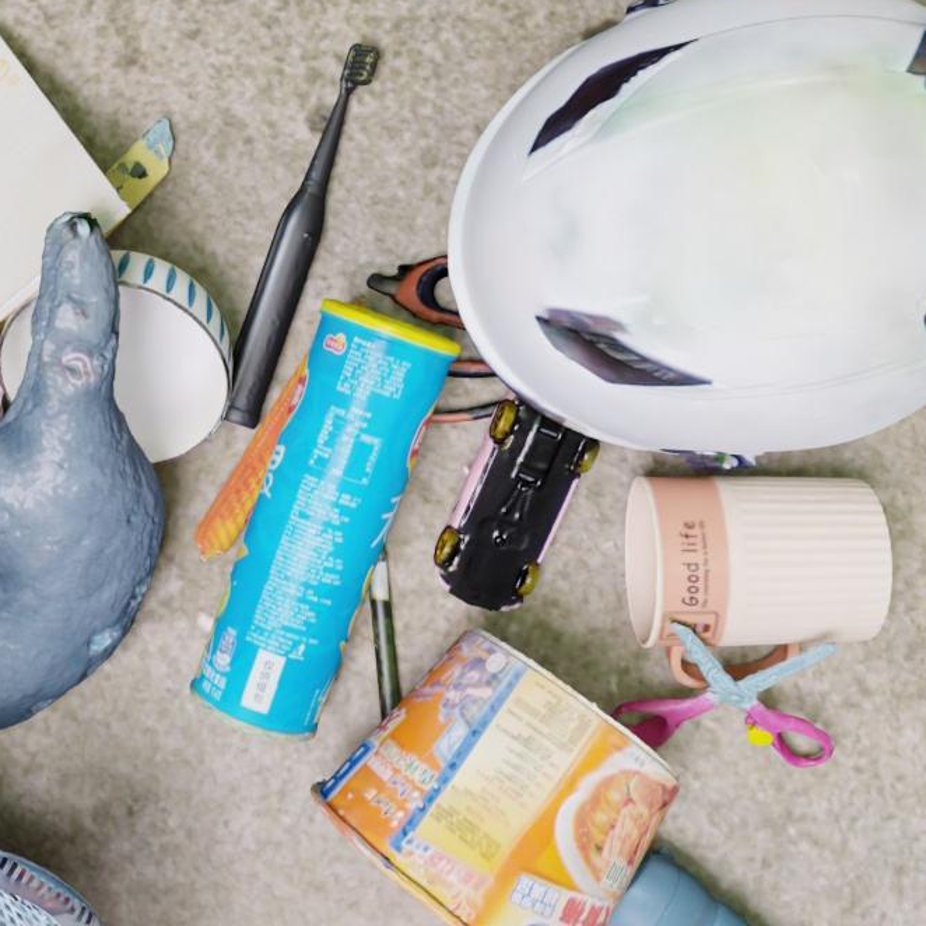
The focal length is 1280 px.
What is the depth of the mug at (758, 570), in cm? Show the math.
Edge pixels: (625, 582), (892, 582)
Actual size across the view ≈ 13.0 cm
Apparent size = 892 − 625 = 267 px
Distance from the camera = focal length × actual size / apparent size = 1280 × 13.0 / 267 = 62.3 cm
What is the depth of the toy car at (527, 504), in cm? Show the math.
Edge pixels: (552, 420), (465, 602)
Actual size across the view ≈ 10.4 cm
Apparent size = √((552 − 465)² + (602 − 420)²) = 202 px
Distance from the camera = focal length × actual size / apparent size = 1280 × 10.4 / 202 = 65.9 cm
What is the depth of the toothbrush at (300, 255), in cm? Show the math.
Edge pixels: (361, 43), (234, 423)
Actual size across the view ≈ 21.2 cm
Apparent size = √((361 − 234)² + (423 − 43)²) = 401 px
Distance from the camera = focal length × actual size / apparent size = 1280 × 21.2 / 401 = 67.7 cm
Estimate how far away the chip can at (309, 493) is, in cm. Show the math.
Edge pixels: (379, 314), (228, 717)
Actual size across the view ≈ 21.4 cm
Apparent size = √((379 − 228)² + (717 − 314)²) = 430 px
Distance from the camera = focal length × actual size / apparent size = 1280 × 21.4 / 430 = 63.7 cm
